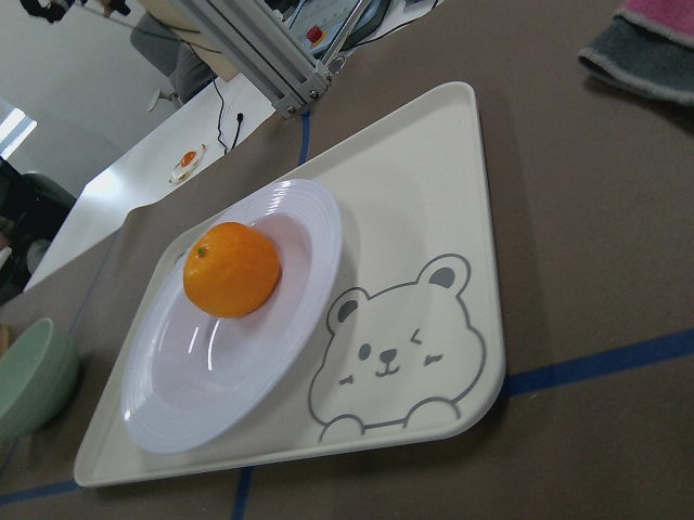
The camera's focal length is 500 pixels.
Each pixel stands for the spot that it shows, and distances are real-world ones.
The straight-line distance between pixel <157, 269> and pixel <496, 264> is 40.1 centimeters.
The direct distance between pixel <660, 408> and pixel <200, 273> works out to 29.2 centimeters.
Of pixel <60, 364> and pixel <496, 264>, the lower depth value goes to pixel <496, 264>.
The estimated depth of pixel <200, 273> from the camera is 36.7 centimeters.
